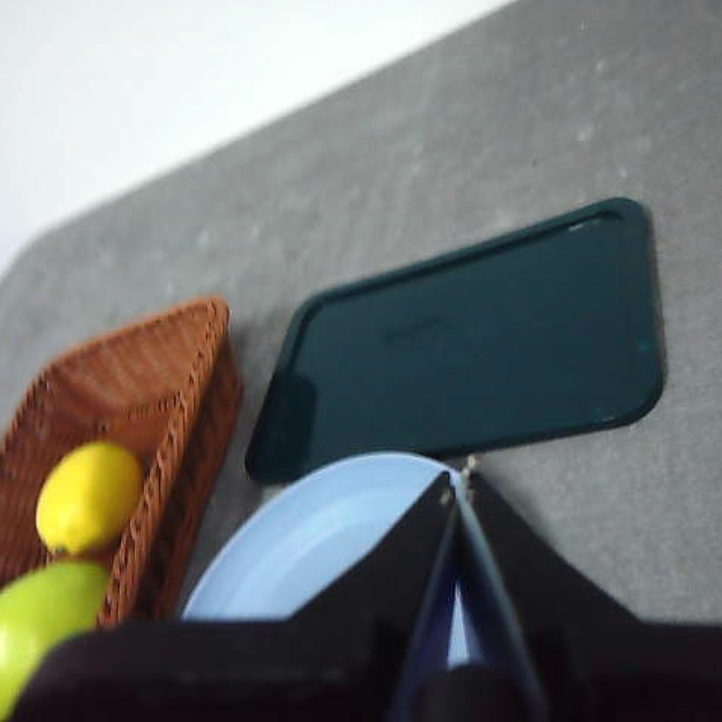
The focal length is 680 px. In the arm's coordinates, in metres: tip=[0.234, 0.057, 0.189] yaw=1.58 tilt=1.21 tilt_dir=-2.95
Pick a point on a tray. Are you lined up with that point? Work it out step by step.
Tray: at (468, 345)
Spot straight below the gripper: below the picture
Gap right in the picture ≈ -0.071 m
Gap up in the picture ≈ 0.229 m
Picture right, in the arm's axes = (cos(yaw), sin(yaw)) = (cos(1.58), sin(1.58)) = (-0.009, 1.000)
Picture up, in the arm's axes = (-sin(yaw), cos(yaw)) = (-1.000, -0.009)
Move = gap right × picture right + gap up × picture up = -0.071 × (-0.009, 1.000) + 0.229 × (-1.000, -0.009) = (-0.228, -0.073) m
Goal = tip + move = (0.234, 0.057) + (-0.228, -0.073) = (0.006, -0.016) m
Length of the move = √((-0.228)² + (-0.073)²) = 0.239 m
Lined up (within 0.02 m)? 0.239 ≥ 0.02, so no
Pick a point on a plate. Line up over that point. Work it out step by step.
Plate: at (317, 533)
Spot straight below the gripper: below the picture
Gap right in the picture ≈ -0.169 m
Gap up in the picture ≈ 0.133 m
Picture right, in the arm's axes = (cos(yaw), sin(yaw)) = (cos(1.58), sin(1.58)) = (-0.009, 1.000)
Picture up, in the arm's axes = (-sin(yaw), cos(yaw)) = (-1.000, -0.009)
Move = gap right × picture right + gap up × picture up = -0.169 × (-0.009, 1.000) + 0.133 × (-1.000, -0.009) = (-0.131, -0.170) m
Goal = tip + move = (0.234, 0.057) + (-0.131, -0.170) = (0.103, -0.113) m
Length of the move = √((-0.131)² + (-0.170)²) = 0.215 m
Lined up before moving (within 0.02 m)? 0.215 ≥ 0.02, so no
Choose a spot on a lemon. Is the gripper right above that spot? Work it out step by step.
Lemon: at (91, 497)
Spot straight below the gripper: below the picture
Gap right in the picture ≈ -0.306 m
Gap up in the picture ≈ 0.169 m
Picture right, in the arm's axes = (cos(yaw), sin(yaw)) = (cos(1.58), sin(1.58)) = (-0.009, 1.000)
Picture up, in the arm's axes = (-sin(yaw), cos(yaw)) = (-1.000, -0.009)
Move = gap right × picture right + gap up × picture up = -0.306 × (-0.009, 1.000) + 0.169 × (-1.000, -0.009) = (-0.166, -0.308) m
Goal = tip + move = (0.234, 0.057) + (-0.166, -0.308) = (0.068, -0.251) m
Length of the move = √((-0.166)² + (-0.308)²) = 0.350 m
Lined up (within 0.02 m)? 0.350 ≥ 0.02, so no
